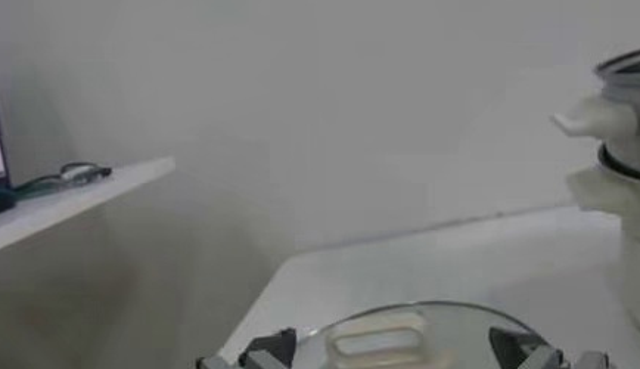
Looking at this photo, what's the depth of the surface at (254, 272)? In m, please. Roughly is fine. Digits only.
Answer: 0.83
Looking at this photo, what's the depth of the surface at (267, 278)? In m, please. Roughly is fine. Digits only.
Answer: 0.83
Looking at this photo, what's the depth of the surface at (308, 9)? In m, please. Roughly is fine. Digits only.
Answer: 0.71
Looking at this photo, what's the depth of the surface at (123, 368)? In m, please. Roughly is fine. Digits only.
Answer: 0.95
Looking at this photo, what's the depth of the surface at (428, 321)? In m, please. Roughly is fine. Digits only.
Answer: 0.49
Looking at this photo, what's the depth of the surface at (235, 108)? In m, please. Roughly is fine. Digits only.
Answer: 0.77
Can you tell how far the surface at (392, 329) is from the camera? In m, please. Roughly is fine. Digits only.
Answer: 0.38
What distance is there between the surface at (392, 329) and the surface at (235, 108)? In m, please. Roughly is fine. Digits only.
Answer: 0.49
